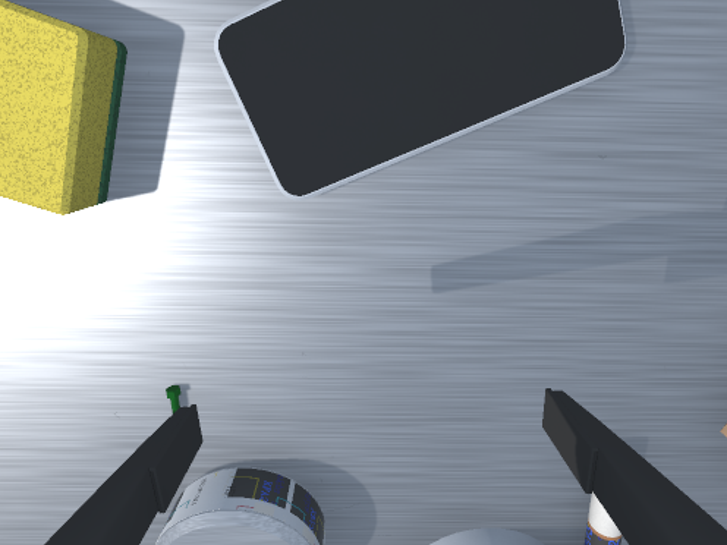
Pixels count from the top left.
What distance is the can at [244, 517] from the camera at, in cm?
I'd estimate 19.6 centimeters.

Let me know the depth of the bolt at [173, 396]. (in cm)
Close to 20.5 centimeters.

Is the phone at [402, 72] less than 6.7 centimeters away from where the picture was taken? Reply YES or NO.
NO

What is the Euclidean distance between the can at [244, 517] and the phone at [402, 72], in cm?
Roughly 20.5 centimeters in a straight line.

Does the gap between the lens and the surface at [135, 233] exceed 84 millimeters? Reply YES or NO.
YES

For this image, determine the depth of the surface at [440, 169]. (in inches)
The depth is 6.9 inches.

